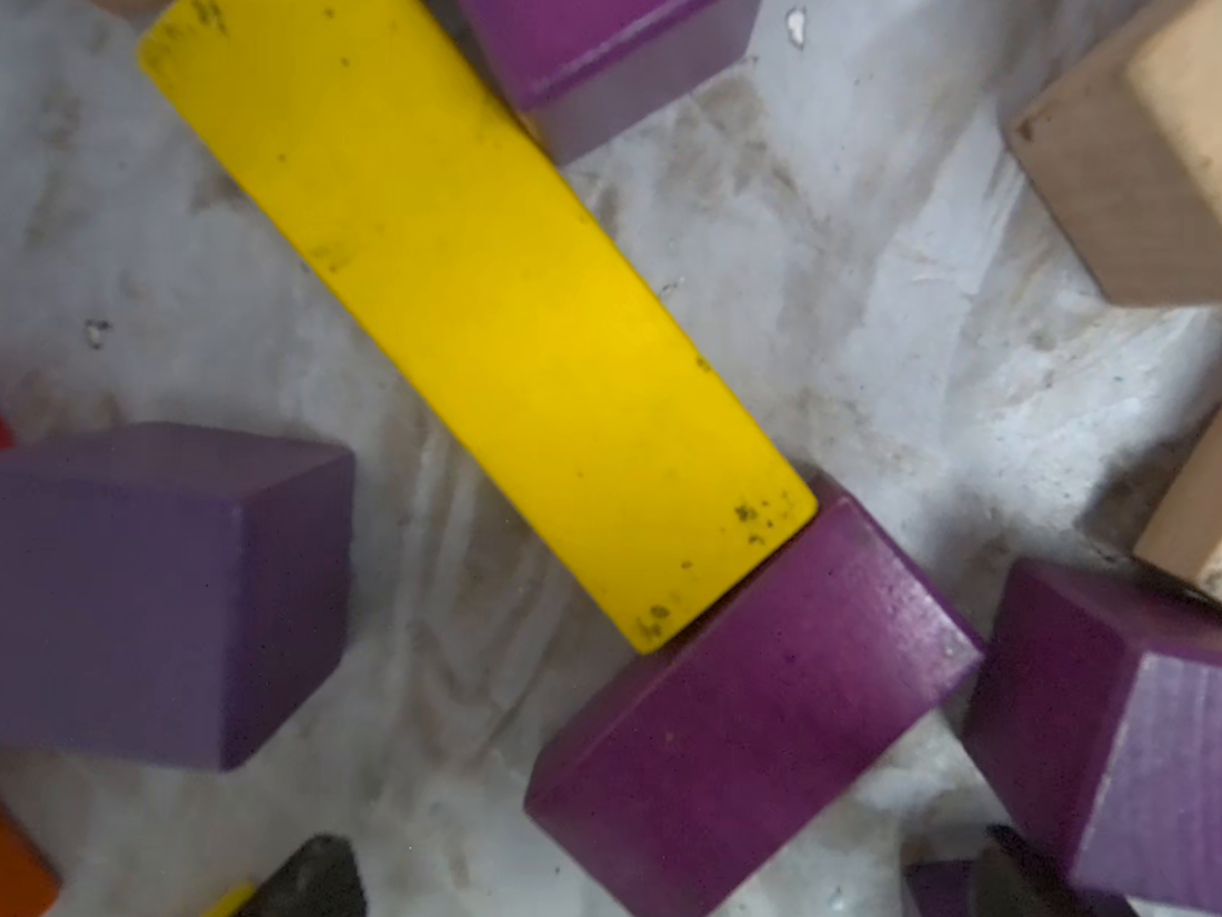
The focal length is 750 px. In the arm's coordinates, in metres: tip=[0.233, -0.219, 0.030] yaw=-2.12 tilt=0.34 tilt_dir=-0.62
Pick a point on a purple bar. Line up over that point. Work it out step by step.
Purple bar: pixel (742, 723)
Where the gripper would land: (669, 858)
Error right in the picture ≈ 0.010 m
Error up in the picture ≈ 0.017 m
Picture right, in the arm's axes = (cos(yaw), sin(yaw)) = (cos(-2.12), sin(-2.12)) = (-0.522, -0.853)
Picture up, in the arm's axes = (-sin(yaw), cos(yaw)) = (0.853, -0.522)
Move = error right × picture right + error up × picture up = 0.010 × (-0.522, -0.853) + 0.017 × (0.853, -0.522) = (0.009, -0.017) m
Goal = tip + move = (0.233, -0.219) + (0.009, -0.017) = (0.242, -0.236) m
Length of the move = √(0.009² + (-0.017)²) = 0.019 m
Already lined up (within 0.02 m)? 0.019 < 0.02, so yes
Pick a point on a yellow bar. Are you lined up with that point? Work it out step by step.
Yellow bar: pixel (298, 51)
Where the gripper would land: (669, 858)
Error right in the picture ≈ -0.040 m
Error up in the picture ≈ 0.090 m
Picture right, in the arm's axes = (cos(yaw), sin(yaw)) = (cos(-2.12), sin(-2.12)) = (-0.522, -0.853)
Picture up, in the arm's axes = (-sin(yaw), cos(yaw)) = (0.853, -0.522)
Move = error right × picture right + error up × picture up = -0.040 × (-0.522, -0.853) + 0.090 × (0.853, -0.522) = (0.098, -0.013) m
Goal = tip + move = (0.233, -0.219) + (0.098, -0.013) = (0.331, -0.232) m
Length of the move = √(0.098² + (-0.013)²) = 0.099 m
Lined up (within 0.02 m)? 0.099 ≥ 0.02, so no
